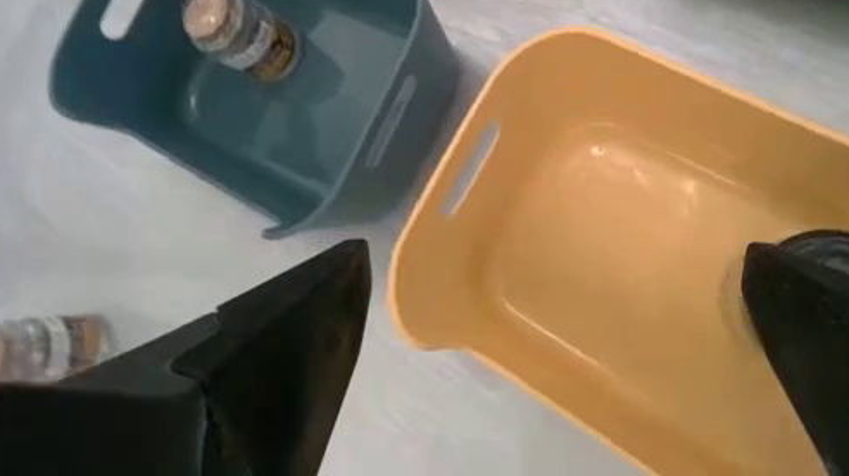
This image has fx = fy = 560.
Q1. left/right distance from the fingertips to the teal bin @ x=311, y=142
(1) right: 13.0 centimeters
(2) left: 13.0 centimeters
A1. 2

Q2. Along the line the hand is pointing, how far ahead of the fingertips does the teal bin @ x=311, y=142 lie?
(1) 14.1 centimeters
(2) 36.5 centimeters
(3) 58.7 centimeters
(4) 22.7 centimeters
A2. 4

